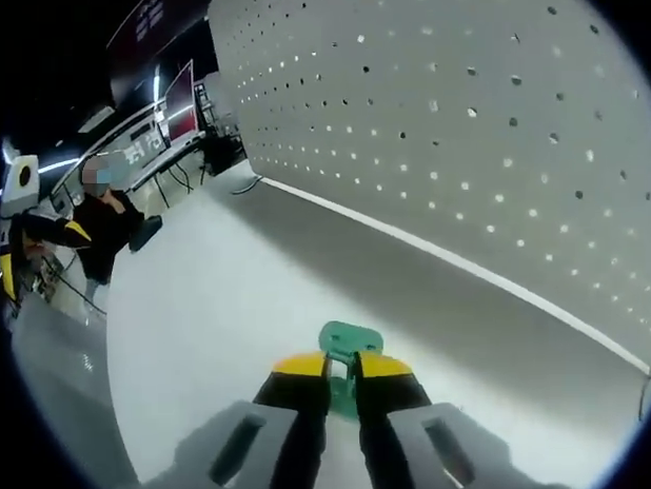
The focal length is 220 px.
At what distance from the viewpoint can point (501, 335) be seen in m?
0.113

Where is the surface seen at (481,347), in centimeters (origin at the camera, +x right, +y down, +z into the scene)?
(10.7, 7.1, 11.3)

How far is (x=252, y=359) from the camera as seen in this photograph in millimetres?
148

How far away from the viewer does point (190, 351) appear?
0.524 feet

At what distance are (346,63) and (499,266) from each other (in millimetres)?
196

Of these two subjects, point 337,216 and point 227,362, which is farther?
point 337,216

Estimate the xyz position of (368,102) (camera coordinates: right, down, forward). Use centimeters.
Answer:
(3.0, -10.7, 14.1)

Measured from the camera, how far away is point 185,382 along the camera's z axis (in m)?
0.137

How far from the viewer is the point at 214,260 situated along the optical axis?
0.813 feet

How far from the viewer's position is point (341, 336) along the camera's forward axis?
5.67 inches

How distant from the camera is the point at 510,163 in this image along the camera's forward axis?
3.55 inches

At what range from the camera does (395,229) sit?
216 millimetres

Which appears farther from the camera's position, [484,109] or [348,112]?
[348,112]

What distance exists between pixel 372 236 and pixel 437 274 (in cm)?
7.6

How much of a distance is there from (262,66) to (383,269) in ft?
0.855

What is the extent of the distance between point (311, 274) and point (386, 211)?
0.091m

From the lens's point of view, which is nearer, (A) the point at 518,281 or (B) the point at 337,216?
(A) the point at 518,281
